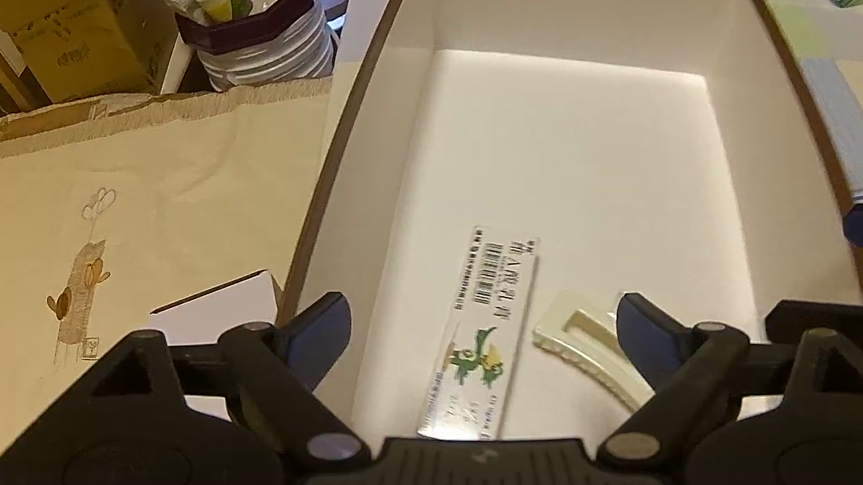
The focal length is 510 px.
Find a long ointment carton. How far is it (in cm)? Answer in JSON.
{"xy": [491, 325], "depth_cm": 25.2}
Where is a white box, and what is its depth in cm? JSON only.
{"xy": [567, 154], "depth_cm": 35.4}
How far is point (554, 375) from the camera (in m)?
0.260
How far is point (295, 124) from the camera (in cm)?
73.1
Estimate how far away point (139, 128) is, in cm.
73.9
